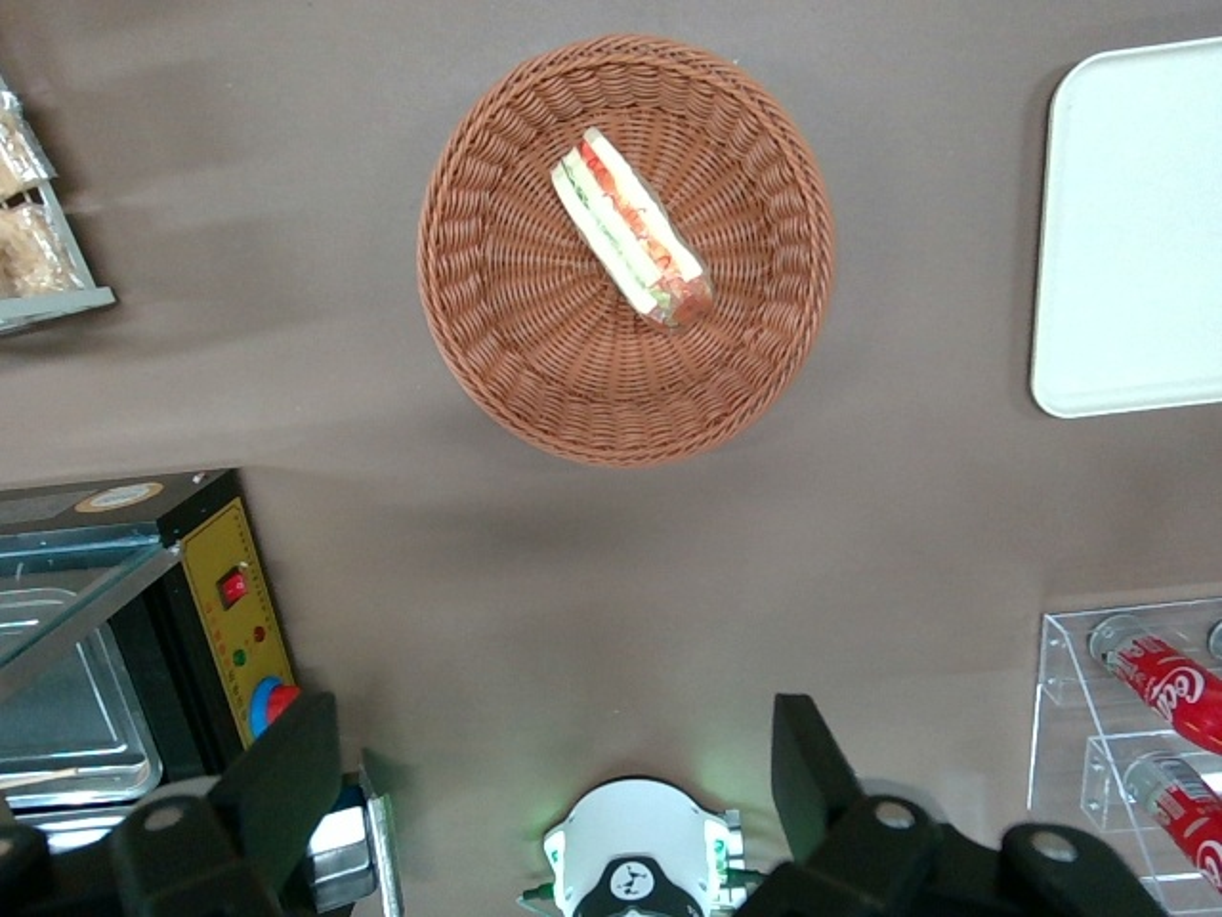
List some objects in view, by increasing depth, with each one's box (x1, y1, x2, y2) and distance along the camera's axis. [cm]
wrapped sandwich: [552, 128, 712, 331], 47.2 cm
gray rack: [0, 181, 115, 336], 52.4 cm
clear plastic tray: [0, 588, 162, 808], 55.8 cm
brown wicker basket: [418, 36, 834, 466], 57.7 cm
white rectangular tray: [1031, 38, 1222, 418], 57.8 cm
clear plastic tray: [1027, 600, 1222, 915], 71.0 cm

